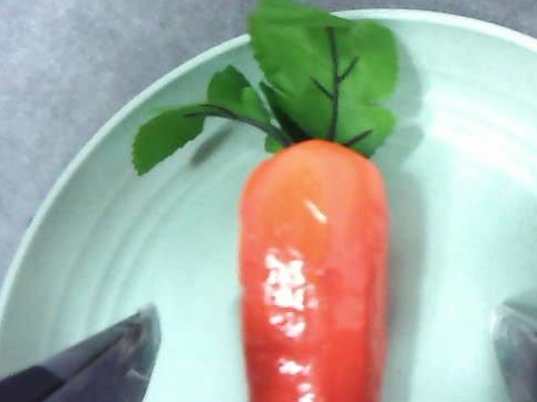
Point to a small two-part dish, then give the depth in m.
This image doesn't seem to have a small two-part dish in it.
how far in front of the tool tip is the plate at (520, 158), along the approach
It's 0.026 metres.
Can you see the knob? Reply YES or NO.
NO
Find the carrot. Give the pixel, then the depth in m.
(313, 292), 0.115 metres
